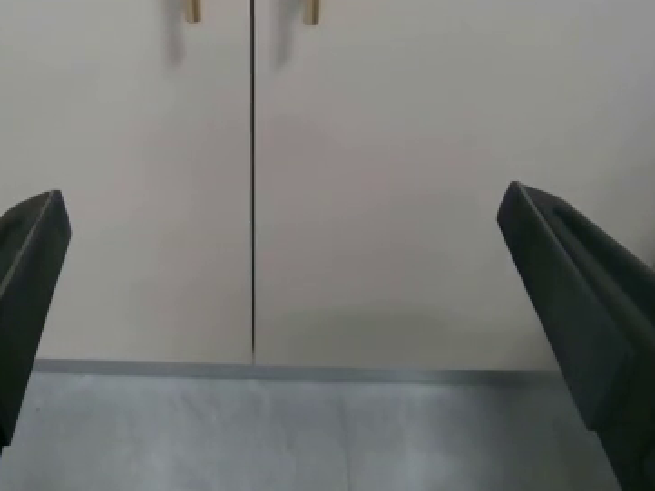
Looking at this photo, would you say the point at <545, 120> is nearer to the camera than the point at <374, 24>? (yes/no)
No.

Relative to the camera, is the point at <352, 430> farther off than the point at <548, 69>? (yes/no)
Yes.

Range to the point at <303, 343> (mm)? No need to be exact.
758 mm, roughly.

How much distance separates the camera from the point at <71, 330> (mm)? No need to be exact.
701 mm, roughly.

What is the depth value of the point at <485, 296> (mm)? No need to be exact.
Roughly 708 mm.

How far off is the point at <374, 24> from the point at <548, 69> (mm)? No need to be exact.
I get 148 mm.

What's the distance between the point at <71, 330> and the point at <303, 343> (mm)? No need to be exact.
Best guess: 291 mm.

